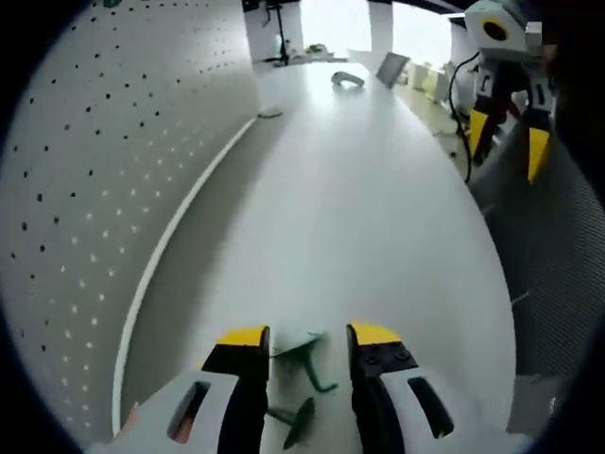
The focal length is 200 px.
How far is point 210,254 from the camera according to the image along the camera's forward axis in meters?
0.181

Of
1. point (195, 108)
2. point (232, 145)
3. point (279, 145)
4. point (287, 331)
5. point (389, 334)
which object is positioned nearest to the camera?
point (389, 334)

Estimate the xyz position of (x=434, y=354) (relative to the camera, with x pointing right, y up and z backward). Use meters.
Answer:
(0.097, -0.093, -0.107)

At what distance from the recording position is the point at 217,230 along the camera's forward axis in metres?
0.200

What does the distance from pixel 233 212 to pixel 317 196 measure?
0.095 meters

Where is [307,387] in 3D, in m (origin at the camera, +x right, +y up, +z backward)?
(0.001, -0.107, -0.107)

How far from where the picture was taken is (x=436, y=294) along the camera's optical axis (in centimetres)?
13.7

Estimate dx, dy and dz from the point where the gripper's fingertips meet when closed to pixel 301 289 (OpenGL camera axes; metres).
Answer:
(-0.001, 0.004, -0.030)

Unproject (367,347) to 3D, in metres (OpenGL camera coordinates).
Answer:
(0.028, -0.053, -0.078)

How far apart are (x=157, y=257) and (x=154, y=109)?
16.7cm

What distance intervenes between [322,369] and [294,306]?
0.174ft

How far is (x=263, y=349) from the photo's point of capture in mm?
78

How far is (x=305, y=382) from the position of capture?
0.360 feet

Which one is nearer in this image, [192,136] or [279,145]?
[192,136]

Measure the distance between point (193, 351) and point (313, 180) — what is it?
0.717ft

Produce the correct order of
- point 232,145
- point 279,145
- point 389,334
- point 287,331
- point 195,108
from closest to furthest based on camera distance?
1. point 389,334
2. point 287,331
3. point 195,108
4. point 279,145
5. point 232,145

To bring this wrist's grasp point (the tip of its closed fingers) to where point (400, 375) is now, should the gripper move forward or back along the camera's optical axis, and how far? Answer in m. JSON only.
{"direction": "back", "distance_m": 0.070}

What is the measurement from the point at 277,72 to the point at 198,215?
130.2 cm

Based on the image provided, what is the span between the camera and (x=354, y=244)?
0.176m

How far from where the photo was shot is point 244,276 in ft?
0.542

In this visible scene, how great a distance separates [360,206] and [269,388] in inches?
7.27

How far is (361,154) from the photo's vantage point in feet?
0.866

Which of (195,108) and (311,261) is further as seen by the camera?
(195,108)

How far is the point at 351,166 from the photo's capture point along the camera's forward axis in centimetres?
24.7

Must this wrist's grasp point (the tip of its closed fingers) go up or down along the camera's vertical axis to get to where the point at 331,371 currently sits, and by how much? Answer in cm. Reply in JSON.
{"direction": "down", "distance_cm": 4.6}

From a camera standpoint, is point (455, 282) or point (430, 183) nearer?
point (455, 282)

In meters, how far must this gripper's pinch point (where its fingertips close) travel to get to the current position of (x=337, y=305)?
0.034
